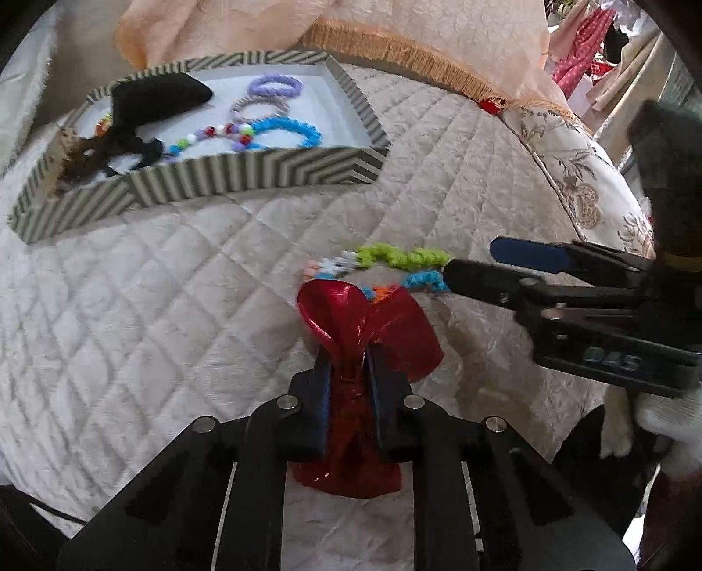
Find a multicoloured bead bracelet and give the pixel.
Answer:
(395, 259)

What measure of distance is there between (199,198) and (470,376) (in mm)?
207

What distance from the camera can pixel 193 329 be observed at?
0.403ft

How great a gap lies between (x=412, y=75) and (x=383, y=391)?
0.489 meters

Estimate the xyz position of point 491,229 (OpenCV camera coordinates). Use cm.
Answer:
(12.6, -5.1, 20.9)

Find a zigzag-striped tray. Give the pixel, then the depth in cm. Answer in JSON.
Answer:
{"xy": [263, 171], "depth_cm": 15.6}

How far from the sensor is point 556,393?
15.0 cm

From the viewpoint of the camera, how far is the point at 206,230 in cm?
15.0

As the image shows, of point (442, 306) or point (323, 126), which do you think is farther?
point (323, 126)

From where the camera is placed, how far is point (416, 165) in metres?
0.223

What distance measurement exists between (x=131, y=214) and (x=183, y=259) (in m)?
0.065

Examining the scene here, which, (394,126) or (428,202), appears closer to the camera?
(428,202)

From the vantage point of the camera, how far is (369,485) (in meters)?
0.095

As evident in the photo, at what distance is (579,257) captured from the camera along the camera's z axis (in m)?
0.121

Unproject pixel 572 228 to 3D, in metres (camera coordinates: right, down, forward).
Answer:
(0.346, -0.092, 0.303)

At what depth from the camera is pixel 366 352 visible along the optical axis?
0.109m

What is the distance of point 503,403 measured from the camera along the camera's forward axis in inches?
5.41

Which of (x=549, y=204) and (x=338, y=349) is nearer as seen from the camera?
(x=338, y=349)

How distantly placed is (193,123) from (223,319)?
19.5cm

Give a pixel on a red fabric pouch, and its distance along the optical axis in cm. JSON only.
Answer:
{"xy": [373, 325], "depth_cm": 12.1}
